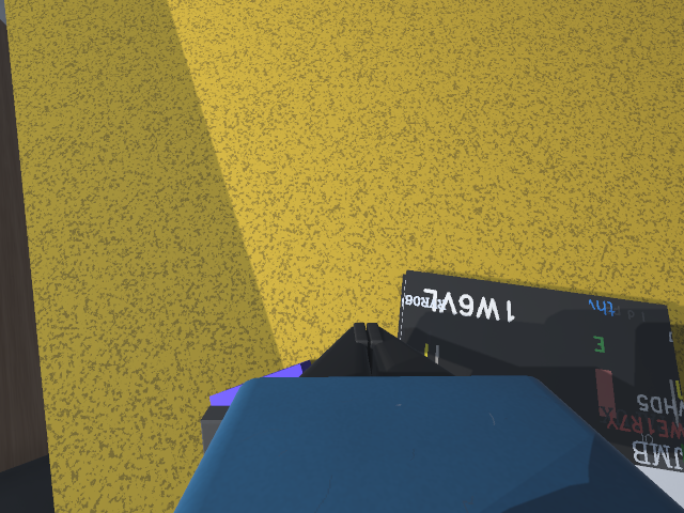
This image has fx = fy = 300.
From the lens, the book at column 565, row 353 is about 14.8 centimeters away.
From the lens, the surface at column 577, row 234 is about 17.8 centimeters away.
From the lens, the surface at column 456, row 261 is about 17.4 centimeters away.
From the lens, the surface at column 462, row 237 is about 17.8 centimeters away.
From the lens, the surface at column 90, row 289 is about 17.0 centimeters away.
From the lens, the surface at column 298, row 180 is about 18.9 centimeters away.
